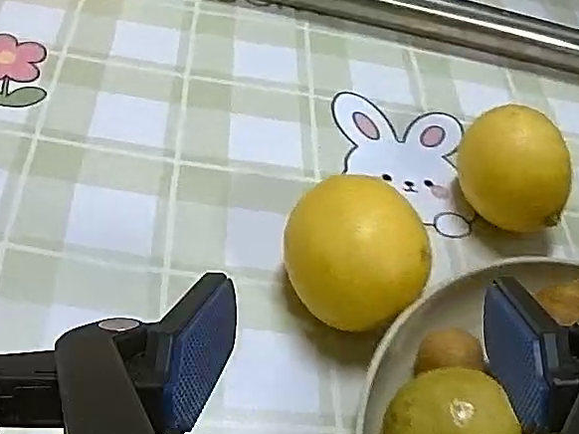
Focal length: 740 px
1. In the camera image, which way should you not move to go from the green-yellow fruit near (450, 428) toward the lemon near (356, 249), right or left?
right
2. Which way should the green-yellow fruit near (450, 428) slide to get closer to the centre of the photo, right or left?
left
